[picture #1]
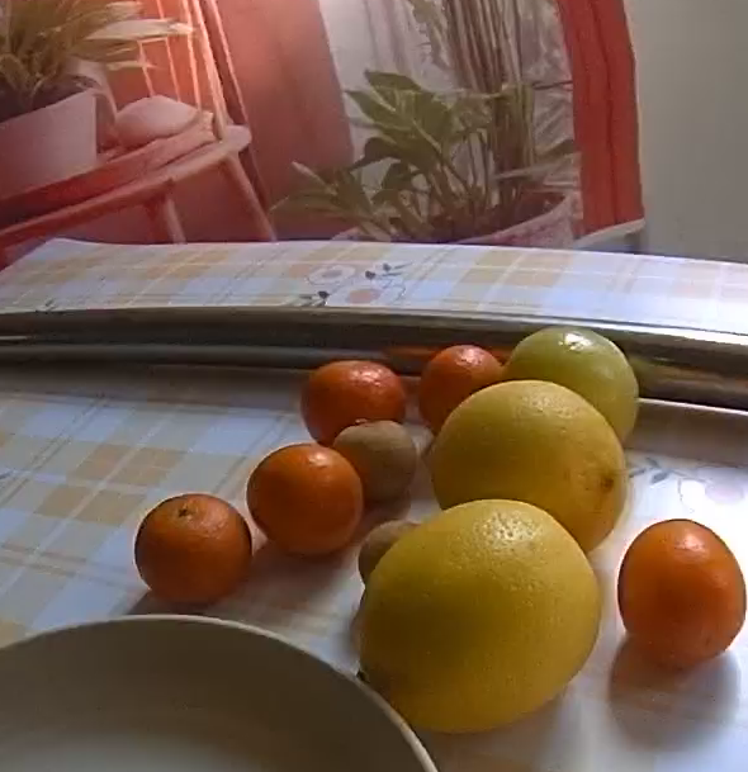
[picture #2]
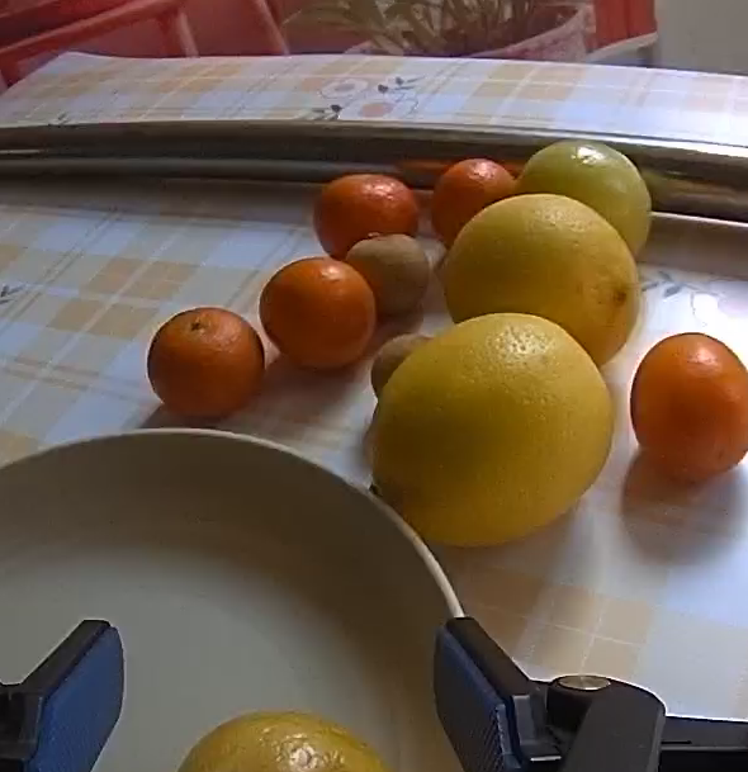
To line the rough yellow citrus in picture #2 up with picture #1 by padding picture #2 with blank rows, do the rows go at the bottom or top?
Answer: top
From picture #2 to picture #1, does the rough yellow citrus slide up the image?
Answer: no
